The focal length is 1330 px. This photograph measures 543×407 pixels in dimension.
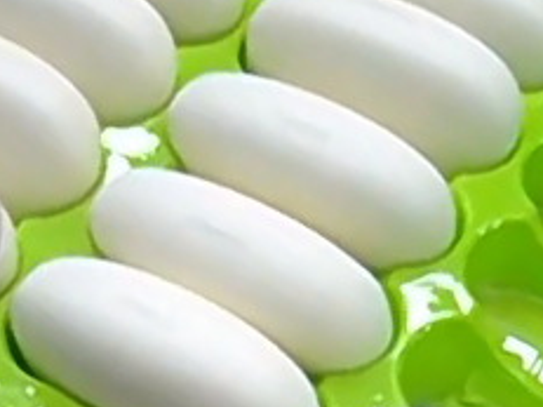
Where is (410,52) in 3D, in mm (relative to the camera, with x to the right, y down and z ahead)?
(32, -34, 306)

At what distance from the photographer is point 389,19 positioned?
309mm

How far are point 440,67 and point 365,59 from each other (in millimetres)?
17

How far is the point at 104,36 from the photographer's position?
31.4 centimetres

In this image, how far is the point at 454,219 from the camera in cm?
29.3

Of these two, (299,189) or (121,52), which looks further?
(121,52)

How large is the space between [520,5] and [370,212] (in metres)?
0.074

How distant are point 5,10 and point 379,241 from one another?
0.106 metres

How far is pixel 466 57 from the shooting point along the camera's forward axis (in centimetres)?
30.8

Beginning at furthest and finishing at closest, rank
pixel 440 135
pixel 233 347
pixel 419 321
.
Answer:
pixel 440 135
pixel 419 321
pixel 233 347

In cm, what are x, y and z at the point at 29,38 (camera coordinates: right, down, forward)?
(-5.7, -3.9, 31.9)

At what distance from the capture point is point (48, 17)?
315 mm

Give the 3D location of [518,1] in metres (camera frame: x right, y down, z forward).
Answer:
(0.059, -0.049, 0.322)

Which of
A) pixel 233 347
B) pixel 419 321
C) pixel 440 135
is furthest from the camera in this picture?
pixel 440 135

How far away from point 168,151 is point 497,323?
3.37 inches

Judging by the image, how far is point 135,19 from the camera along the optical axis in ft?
1.029

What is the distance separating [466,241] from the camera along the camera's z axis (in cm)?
29.1

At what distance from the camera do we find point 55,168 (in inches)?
11.71

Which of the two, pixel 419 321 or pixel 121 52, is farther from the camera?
pixel 121 52

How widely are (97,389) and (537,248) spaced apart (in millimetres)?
106

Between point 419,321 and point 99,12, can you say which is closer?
point 419,321
